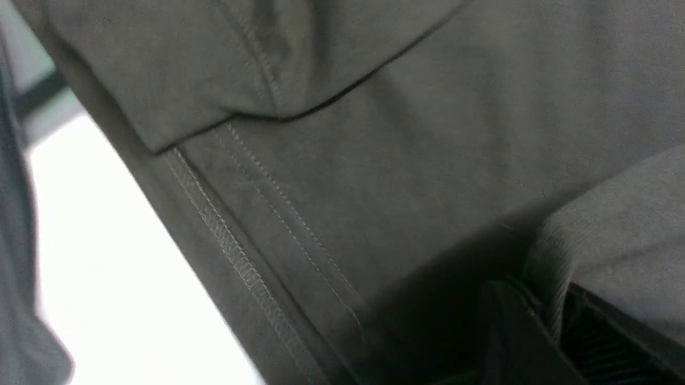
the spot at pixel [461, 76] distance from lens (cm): 17
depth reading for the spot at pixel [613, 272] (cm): 15
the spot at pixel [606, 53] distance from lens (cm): 17
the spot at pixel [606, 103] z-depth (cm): 17
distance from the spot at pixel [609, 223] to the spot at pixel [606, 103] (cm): 4
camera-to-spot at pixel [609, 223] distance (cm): 15
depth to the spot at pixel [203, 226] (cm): 17
